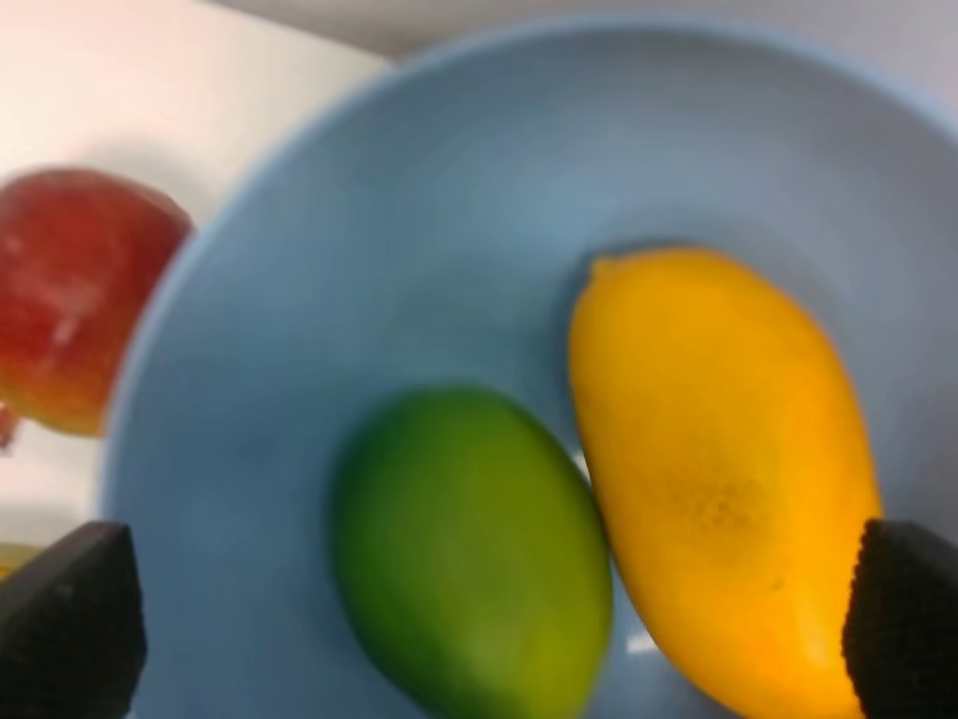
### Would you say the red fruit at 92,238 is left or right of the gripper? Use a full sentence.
To center on the red fruit at 92,238, the arm must translate left.

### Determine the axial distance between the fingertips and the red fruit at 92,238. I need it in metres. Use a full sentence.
Ignoring sideways offset, the red fruit at 92,238 is ahead of the fingertips along the tool axis by 0.131 m.

